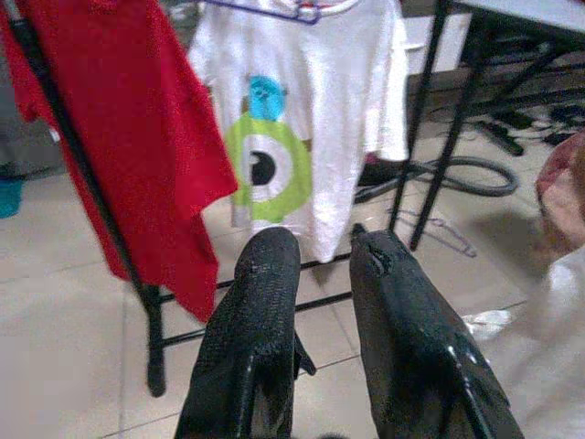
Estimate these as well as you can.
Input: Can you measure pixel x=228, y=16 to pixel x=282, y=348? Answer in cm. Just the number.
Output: 64.2
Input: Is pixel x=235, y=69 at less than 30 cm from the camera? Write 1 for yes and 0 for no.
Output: 0
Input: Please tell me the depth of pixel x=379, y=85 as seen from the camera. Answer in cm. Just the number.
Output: 57.8
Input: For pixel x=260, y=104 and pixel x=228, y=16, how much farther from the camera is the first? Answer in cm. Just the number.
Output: 9.1
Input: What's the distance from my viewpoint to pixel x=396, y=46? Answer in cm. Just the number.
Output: 54.9
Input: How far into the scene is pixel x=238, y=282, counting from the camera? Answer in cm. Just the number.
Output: 7.3
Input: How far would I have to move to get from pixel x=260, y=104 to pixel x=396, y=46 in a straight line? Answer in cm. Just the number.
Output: 25.7
